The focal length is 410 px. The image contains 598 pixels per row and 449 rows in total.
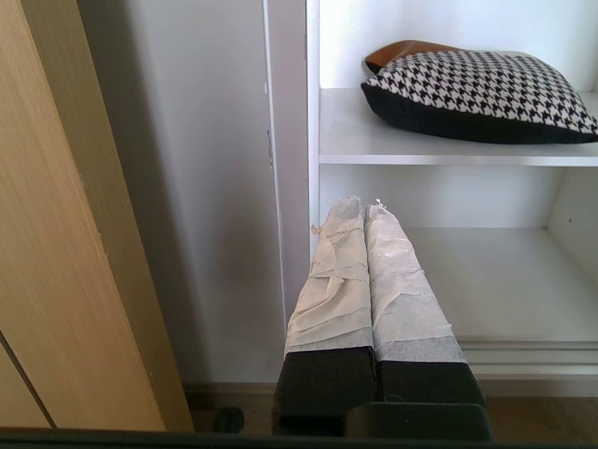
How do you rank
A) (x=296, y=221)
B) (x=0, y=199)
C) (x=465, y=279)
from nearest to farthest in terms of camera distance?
(x=0, y=199) < (x=296, y=221) < (x=465, y=279)

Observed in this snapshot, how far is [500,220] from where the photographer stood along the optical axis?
125.7 centimetres

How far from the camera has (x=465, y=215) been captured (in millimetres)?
1255

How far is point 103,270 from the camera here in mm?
317

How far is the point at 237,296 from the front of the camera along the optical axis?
72.3cm

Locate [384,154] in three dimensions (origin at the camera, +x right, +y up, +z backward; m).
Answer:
(0.148, 0.122, -0.705)

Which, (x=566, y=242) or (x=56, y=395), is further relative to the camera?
(x=566, y=242)

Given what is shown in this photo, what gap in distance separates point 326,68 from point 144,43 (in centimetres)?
62.7

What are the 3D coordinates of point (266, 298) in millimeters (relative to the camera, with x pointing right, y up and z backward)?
(-59, -131, -725)

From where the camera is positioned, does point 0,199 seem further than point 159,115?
No

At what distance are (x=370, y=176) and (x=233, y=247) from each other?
2.048 ft

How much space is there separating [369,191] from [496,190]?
15.24 inches

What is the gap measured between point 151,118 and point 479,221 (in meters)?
1.052

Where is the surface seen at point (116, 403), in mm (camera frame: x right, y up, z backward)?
(-192, -189, -434)

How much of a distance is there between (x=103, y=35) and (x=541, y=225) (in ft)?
4.208

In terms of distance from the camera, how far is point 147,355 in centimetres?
38.4

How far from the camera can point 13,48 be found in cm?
23.4

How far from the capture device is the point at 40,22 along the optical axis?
0.766 ft

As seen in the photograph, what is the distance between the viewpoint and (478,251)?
1176 millimetres

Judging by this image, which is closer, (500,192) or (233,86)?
(233,86)

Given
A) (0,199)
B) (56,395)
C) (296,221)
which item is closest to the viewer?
(0,199)

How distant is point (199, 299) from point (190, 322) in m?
0.059

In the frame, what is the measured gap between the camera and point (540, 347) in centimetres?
89.3
